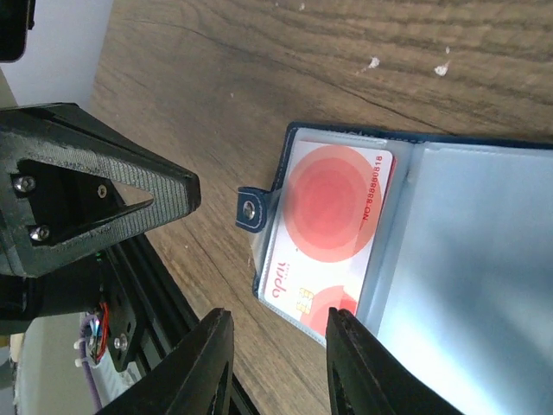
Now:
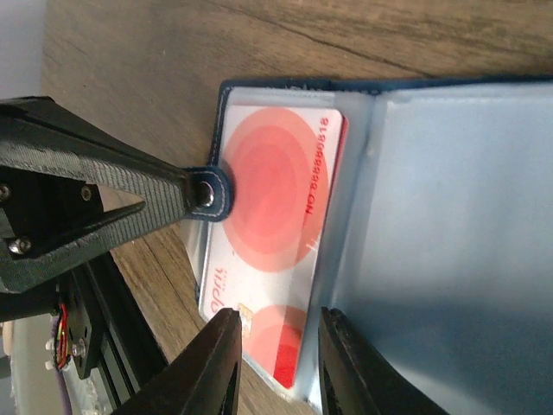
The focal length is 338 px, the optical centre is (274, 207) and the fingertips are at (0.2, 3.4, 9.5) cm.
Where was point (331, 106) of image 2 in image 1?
[383, 148]
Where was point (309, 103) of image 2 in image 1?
[365, 144]
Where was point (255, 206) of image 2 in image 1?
[318, 214]
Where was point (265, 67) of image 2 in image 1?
[326, 115]
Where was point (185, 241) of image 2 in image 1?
[246, 243]
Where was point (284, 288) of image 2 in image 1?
[342, 273]
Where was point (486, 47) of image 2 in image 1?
[486, 119]
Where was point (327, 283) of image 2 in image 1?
[377, 268]
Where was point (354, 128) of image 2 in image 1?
[400, 164]
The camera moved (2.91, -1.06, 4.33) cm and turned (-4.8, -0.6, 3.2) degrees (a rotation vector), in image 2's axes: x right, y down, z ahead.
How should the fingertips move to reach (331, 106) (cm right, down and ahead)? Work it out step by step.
Same point in image 1: (383, 148)
Lens distortion: small
With the camera's turn undone = (383, 148) rotated by (4.8, 0.6, -3.2) degrees = (385, 112)
Parallax in x = 385 - 331 = 54 px
Pixels from centre = 385 - 274 = 111 px
Depth = (focal length * move right - pixels from centre * move ahead) / parallax = (338 * 2.91 - 111 * 4.33) / 54 = (983.58 - 480.63) / 54 = 502.95 / 54 = 9.3 cm
Right of the camera = (x - centre x) * depth / focal length = (331 - 274) * 9.3 / 338 = 1.6 cm
Down from the camera = (y - centre y) * depth / focal length = (106 - 207) * 9.3 / 338 = -2.8 cm
Offset = (right, down, depth) - fingertips = (1.6, -2.8, 9.3) - (0.2, 3.4, 9.5) = (1.4, -6.2, -0.2) cm
Between the fingers? no
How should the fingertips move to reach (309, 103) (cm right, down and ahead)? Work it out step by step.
Same point in image 1: (365, 144)
Lens distortion: small
With the camera's turn undone = (365, 144) rotated by (4.8, 0.6, -3.2) degrees = (366, 109)
Parallax in x = 366 - 309 = 57 px
Pixels from centre = 366 - 274 = 92 px
Depth = (focal length * move right - pixels from centre * move ahead) / parallax = (338 * 2.91 - 92 * 4.33) / 57 = (983.58 - 398.36) / 57 = 585.22 / 57 = 10.3 cm
Right of the camera = (x - centre x) * depth / focal length = (309 - 274) * 10.3 / 338 = 1.1 cm
Down from the camera = (y - centre y) * depth / focal length = (103 - 207) * 10.3 / 338 = -3.2 cm
Offset = (right, down, depth) - fingertips = (1.1, -3.2, 10.3) - (0.2, 3.4, 9.5) = (0.9, -6.6, 0.8) cm
Between the fingers? no
